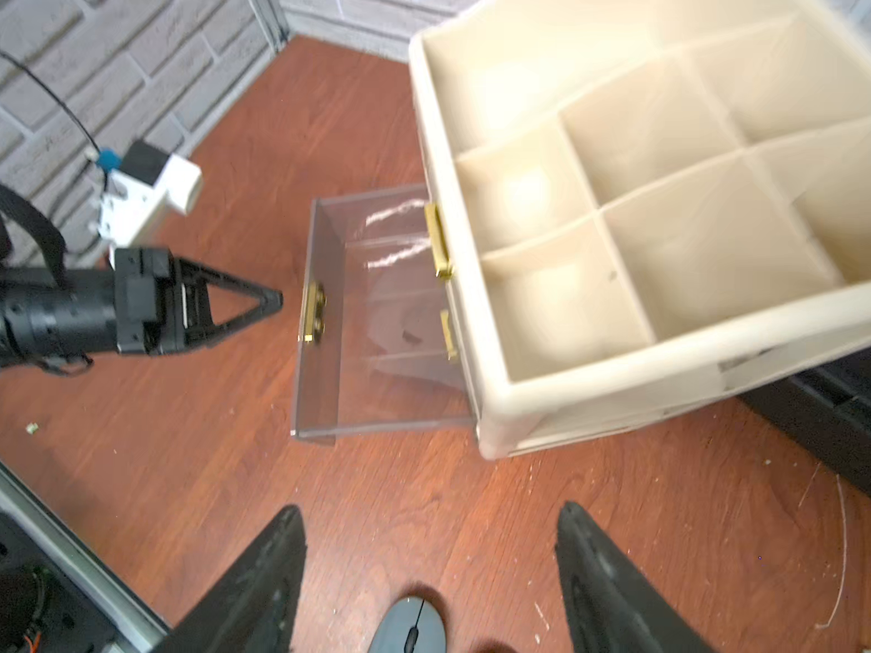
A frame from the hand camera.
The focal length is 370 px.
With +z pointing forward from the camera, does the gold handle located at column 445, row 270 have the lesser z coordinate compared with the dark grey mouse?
Yes.

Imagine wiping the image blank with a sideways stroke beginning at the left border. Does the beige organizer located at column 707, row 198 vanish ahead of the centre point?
No.

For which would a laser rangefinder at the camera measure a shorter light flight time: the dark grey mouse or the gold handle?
The gold handle.

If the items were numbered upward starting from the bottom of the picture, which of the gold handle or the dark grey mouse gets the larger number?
The gold handle.

